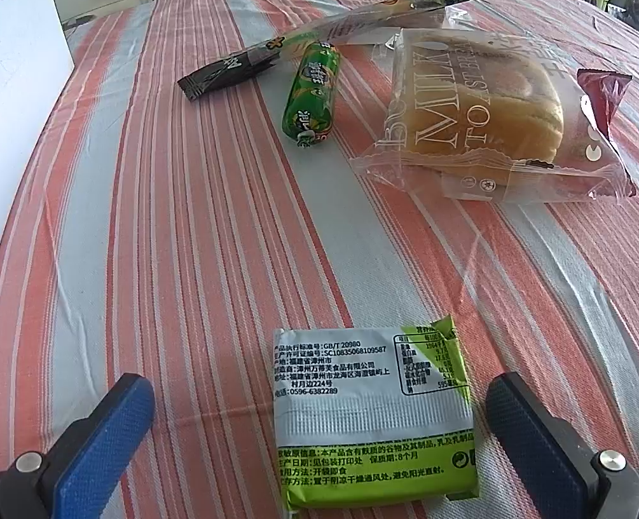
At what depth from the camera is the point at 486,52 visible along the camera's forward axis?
148mm

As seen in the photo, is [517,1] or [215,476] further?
[517,1]

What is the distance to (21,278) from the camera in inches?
5.31

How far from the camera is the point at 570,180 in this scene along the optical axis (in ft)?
0.438

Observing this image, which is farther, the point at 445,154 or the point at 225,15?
the point at 225,15

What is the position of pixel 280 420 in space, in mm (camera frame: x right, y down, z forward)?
(-10, 41, 93)

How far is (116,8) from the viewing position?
1894mm

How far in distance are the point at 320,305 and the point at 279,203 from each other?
5.0 cm

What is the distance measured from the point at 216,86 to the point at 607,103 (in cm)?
22.6

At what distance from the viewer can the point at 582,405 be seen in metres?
0.103

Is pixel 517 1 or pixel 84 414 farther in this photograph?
pixel 517 1

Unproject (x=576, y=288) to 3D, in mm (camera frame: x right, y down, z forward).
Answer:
(102, 11, 131)

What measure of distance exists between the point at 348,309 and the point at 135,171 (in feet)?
0.405

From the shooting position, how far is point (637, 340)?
116 mm

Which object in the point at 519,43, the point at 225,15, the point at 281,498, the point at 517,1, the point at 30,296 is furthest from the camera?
the point at 517,1

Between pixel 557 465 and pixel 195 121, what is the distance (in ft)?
0.699

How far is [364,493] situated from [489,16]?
0.436 m

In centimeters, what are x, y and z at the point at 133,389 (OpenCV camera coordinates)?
(-5.1, 3.6, 9.5)

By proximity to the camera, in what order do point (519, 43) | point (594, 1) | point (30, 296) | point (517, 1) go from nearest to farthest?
point (30, 296) < point (519, 43) < point (517, 1) < point (594, 1)

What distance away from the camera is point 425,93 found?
5.27 inches

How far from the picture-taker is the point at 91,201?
16.1 cm

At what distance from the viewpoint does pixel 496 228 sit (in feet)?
0.490

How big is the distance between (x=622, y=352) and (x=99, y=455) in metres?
0.172
